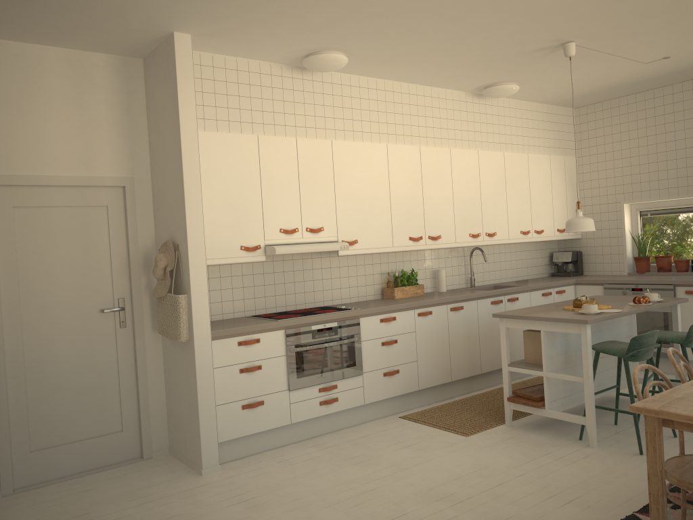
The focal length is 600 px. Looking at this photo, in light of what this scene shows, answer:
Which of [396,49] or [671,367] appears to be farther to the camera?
[671,367]

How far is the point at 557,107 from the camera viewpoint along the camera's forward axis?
688 cm

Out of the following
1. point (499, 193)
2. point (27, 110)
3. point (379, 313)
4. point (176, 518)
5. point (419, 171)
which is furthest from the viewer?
point (499, 193)

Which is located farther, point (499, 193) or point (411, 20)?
point (499, 193)

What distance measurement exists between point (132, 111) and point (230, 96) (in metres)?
0.71

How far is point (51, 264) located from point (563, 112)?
562 cm

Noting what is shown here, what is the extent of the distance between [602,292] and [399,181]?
8.64 ft

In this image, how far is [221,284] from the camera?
470 centimetres

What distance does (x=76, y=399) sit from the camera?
4.08 meters

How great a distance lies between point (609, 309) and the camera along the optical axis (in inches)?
170

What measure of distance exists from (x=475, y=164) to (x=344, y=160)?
5.34 ft

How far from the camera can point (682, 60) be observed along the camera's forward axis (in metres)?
5.31

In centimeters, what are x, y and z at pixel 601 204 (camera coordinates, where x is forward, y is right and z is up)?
(687, 292, 58)

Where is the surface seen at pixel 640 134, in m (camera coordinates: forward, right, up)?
(6.47, 3.17, 1.31)

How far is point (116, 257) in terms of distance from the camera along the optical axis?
14.0ft

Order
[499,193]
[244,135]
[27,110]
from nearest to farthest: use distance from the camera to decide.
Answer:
[27,110], [244,135], [499,193]

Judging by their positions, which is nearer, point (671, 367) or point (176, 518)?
point (176, 518)

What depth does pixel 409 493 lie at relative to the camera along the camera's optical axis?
345 cm

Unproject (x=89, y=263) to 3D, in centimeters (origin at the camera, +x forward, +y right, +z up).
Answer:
(416, -178, -5)

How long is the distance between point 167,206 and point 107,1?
1.35 meters

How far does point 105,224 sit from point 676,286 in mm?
5100

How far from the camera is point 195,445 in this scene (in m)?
4.00

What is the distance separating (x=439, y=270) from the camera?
598 cm
